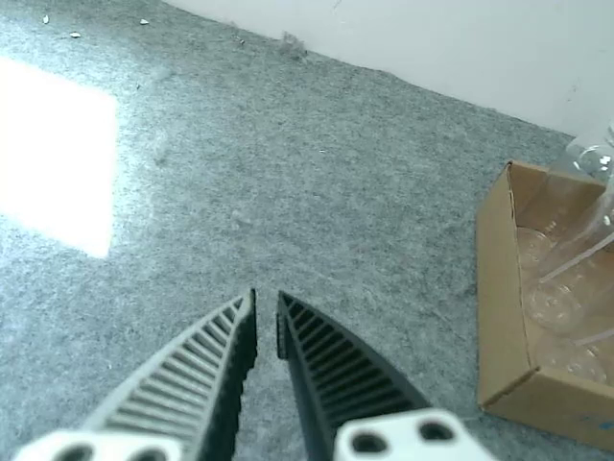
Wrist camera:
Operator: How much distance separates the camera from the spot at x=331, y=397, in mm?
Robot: Roughly 90 millimetres.
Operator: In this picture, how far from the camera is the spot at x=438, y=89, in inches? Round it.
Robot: Roughly 20 inches.
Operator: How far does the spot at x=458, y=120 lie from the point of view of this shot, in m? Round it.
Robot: Roughly 0.47 metres.
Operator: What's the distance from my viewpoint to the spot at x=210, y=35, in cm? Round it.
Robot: Roughly 55 centimetres.
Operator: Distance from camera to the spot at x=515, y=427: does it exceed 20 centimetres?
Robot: Yep.
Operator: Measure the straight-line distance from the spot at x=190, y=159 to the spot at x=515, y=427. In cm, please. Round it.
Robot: Roughly 31 centimetres.
